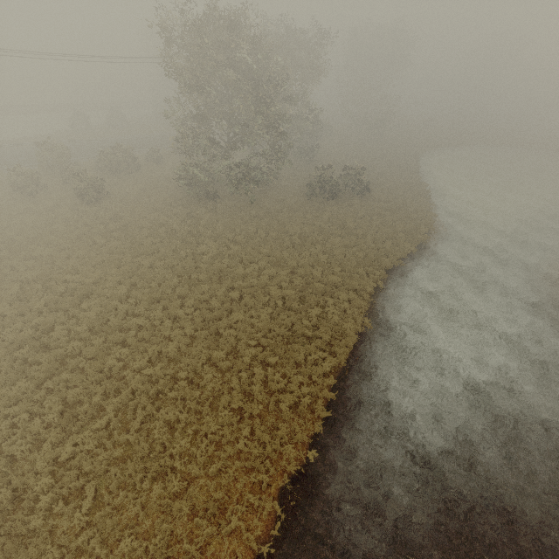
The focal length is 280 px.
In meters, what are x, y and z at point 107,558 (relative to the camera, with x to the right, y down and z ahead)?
(-5.28, 8.58, 8.59)

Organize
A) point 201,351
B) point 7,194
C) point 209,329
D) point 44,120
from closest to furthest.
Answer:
point 201,351 < point 209,329 < point 7,194 < point 44,120

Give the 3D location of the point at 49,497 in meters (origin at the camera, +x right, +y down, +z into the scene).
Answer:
(-7.76, 7.35, 9.42)

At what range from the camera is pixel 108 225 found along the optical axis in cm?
2248

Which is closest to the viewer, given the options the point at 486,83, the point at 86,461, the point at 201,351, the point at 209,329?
the point at 86,461

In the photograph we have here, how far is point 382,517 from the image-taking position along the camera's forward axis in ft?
32.2

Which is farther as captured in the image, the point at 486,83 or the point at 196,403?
the point at 486,83

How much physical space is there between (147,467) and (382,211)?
88.0ft

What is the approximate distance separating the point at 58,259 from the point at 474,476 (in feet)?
84.6

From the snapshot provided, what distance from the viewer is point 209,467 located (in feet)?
34.8

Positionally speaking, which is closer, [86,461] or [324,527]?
[324,527]

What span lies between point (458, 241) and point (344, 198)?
11.7m

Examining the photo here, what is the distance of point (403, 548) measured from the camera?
30.2ft

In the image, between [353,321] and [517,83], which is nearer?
[353,321]

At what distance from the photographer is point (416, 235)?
24.6m

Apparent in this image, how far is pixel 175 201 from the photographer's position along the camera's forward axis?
2773 centimetres

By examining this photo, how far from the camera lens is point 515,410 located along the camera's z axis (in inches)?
522

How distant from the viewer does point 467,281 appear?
21031 mm

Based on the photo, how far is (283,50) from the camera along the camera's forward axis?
1132 inches
